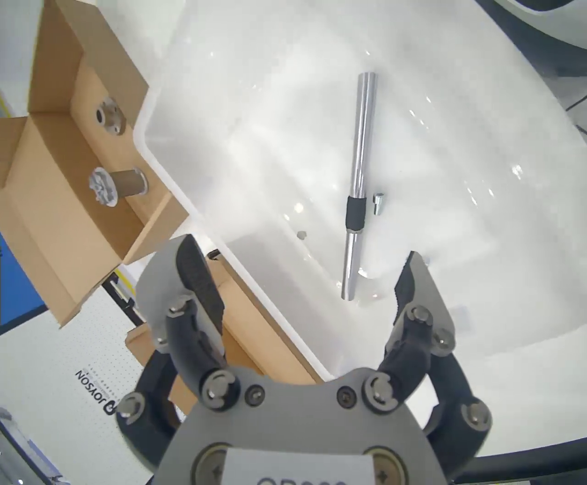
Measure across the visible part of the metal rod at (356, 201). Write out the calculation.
Physical size ≈ 22.0 cm
Opposite edges: (348, 300), (368, 72)
Size in the image = √((368 - 348)² + (300 - 72)²) = 229 px
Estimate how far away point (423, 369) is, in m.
0.067
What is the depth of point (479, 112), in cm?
14.5
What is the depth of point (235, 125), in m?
0.241
